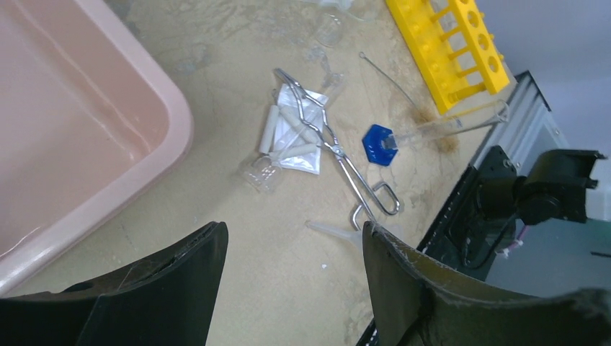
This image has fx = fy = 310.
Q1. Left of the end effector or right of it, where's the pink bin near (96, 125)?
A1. To line up with the pink bin near (96, 125), the gripper must shift left.

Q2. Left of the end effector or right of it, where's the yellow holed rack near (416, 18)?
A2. To line up with the yellow holed rack near (416, 18), the gripper must shift right.

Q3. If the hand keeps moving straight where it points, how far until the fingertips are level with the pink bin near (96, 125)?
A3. The remaining forward travel before the fingers are even with the pink bin near (96, 125) is 0.130m.

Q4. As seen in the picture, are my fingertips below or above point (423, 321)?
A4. In the picture, the fingertips are above point (423, 321).

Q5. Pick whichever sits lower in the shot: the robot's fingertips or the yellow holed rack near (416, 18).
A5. In the shot, the robot's fingertips appear lower than the yellow holed rack near (416, 18).

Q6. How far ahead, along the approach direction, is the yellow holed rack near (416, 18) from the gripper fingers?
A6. Only counting the approach direction, the yellow holed rack near (416, 18) is forward of the fingertip plane by 0.400m.

